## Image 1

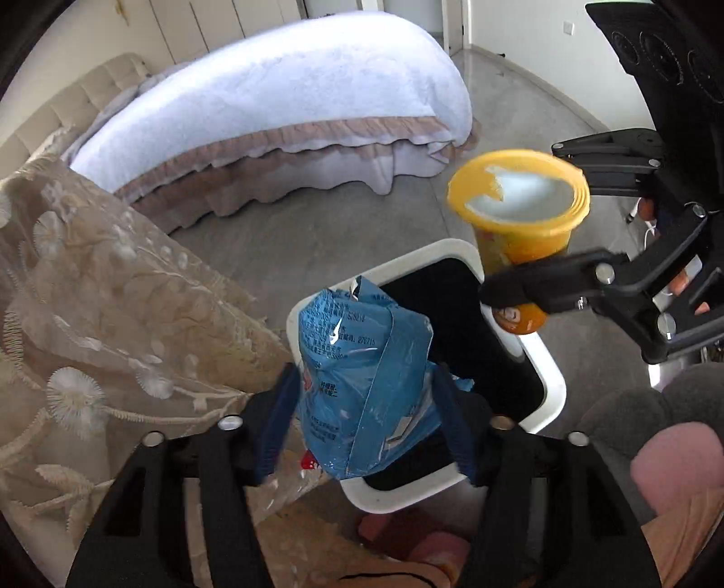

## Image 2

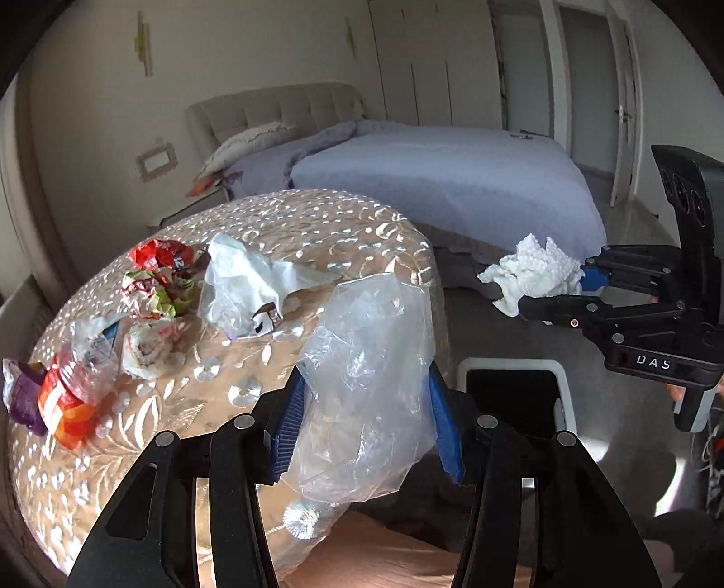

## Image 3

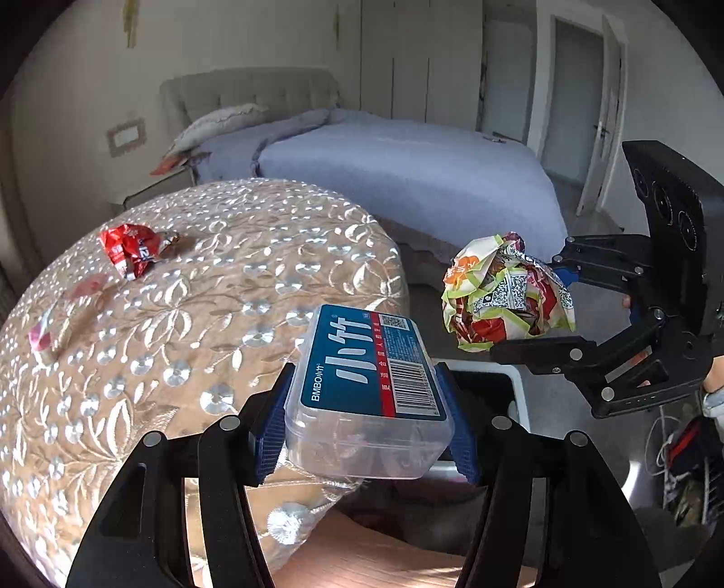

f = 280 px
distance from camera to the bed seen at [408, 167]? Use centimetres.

about 82.2 centimetres

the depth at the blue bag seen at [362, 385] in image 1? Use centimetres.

about 9.7 centimetres

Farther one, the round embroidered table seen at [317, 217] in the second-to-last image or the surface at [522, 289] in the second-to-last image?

the round embroidered table seen at [317, 217] in the second-to-last image

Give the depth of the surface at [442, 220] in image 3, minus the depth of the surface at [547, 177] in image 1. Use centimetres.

74.0 centimetres

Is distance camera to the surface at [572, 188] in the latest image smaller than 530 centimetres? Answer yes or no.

yes

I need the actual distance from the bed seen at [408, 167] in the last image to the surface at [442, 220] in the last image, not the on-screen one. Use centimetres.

about 21.0 centimetres

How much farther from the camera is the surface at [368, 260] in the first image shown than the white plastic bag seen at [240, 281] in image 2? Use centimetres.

44.0 centimetres

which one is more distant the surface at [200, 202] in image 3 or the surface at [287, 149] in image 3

the surface at [287, 149] in image 3

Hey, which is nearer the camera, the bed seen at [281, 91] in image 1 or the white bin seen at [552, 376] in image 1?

the white bin

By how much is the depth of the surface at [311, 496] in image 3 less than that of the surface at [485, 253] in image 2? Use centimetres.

70.1 centimetres

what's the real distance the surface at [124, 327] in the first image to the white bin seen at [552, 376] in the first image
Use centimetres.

about 30.5 centimetres

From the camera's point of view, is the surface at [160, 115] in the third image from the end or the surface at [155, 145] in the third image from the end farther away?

the surface at [155, 145] in the third image from the end

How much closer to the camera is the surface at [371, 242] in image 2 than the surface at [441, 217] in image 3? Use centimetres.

52.1 centimetres

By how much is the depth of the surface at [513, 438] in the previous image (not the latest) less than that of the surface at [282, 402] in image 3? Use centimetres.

2.2 centimetres

